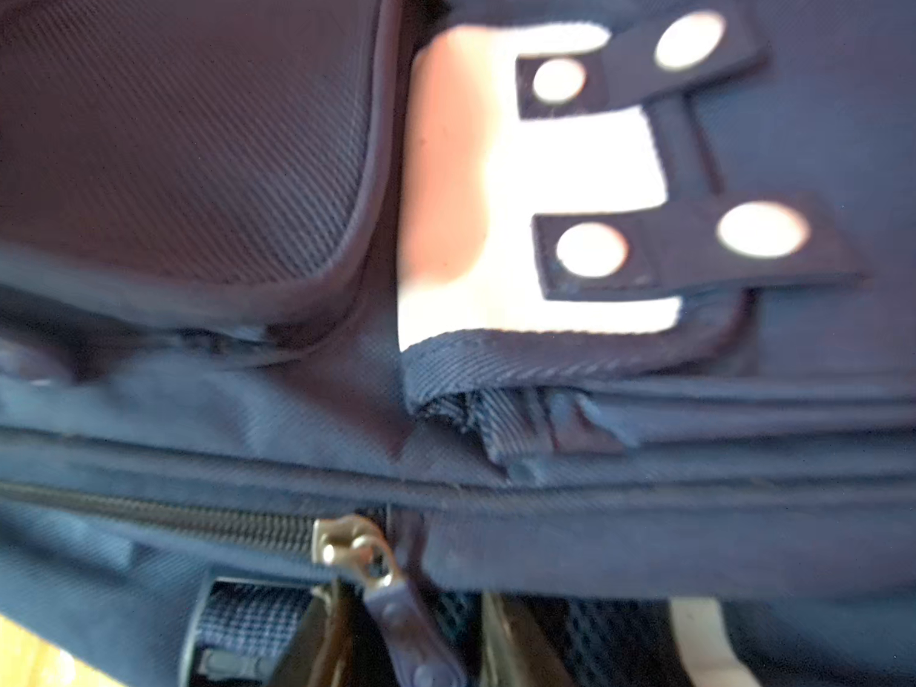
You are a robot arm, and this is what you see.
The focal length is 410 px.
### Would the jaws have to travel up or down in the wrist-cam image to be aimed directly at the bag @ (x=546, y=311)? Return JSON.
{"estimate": "up"}

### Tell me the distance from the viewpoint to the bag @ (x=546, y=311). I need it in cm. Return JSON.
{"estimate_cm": 7.9}

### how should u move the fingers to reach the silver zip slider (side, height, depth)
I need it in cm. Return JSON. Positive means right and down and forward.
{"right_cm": -1.1, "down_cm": -2.5, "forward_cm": -1.1}

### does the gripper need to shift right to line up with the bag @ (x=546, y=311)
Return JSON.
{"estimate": true}

